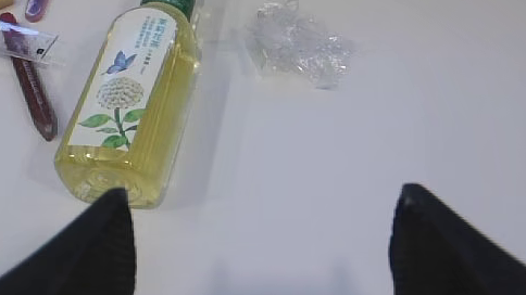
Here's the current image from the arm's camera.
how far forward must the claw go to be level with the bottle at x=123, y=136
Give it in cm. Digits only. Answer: 18
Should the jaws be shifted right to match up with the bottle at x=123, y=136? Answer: no
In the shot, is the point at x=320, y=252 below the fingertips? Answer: yes
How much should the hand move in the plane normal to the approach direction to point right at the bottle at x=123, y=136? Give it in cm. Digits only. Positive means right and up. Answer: (-8, -8)
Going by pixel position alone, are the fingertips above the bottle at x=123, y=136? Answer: no
